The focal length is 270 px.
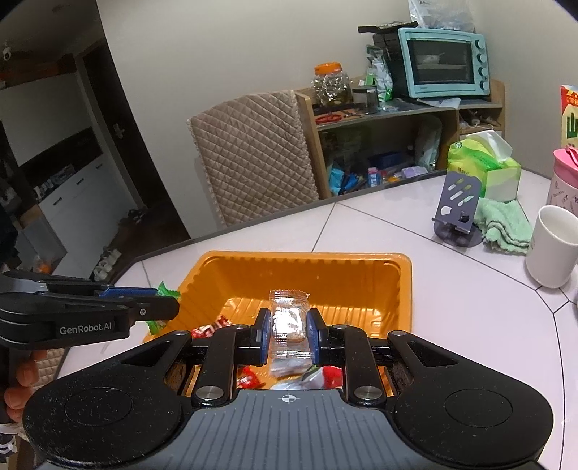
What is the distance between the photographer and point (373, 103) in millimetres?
858

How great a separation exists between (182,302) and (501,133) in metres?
1.369

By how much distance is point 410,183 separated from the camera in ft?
1.703

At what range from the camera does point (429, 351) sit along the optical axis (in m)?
0.074

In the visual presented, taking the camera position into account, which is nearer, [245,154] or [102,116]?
[245,154]

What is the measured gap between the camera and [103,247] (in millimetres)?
2187

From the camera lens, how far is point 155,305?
7.07 inches

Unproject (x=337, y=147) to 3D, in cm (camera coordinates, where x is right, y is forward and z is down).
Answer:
(22.8, 120.5, -48.4)

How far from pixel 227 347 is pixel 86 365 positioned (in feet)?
1.497

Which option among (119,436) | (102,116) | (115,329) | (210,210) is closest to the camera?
(119,436)

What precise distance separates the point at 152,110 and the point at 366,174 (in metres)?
1.038

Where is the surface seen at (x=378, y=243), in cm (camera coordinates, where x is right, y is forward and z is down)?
(13.7, 40.5, -1.0)

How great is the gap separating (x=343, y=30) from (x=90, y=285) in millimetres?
1306

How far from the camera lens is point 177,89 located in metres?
1.009

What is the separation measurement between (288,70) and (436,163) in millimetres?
787

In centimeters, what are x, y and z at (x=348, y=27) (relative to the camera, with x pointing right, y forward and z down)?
(26.6, 88.7, -99.9)

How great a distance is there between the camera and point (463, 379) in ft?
0.179

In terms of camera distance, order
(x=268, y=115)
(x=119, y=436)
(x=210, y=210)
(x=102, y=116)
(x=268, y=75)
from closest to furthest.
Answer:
(x=119, y=436)
(x=268, y=115)
(x=268, y=75)
(x=210, y=210)
(x=102, y=116)

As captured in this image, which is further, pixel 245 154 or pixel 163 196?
pixel 163 196

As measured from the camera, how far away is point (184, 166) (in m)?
1.251

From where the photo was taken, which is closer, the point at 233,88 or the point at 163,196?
the point at 233,88

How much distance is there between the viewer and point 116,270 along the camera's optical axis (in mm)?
2022

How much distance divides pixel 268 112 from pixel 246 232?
2.105ft
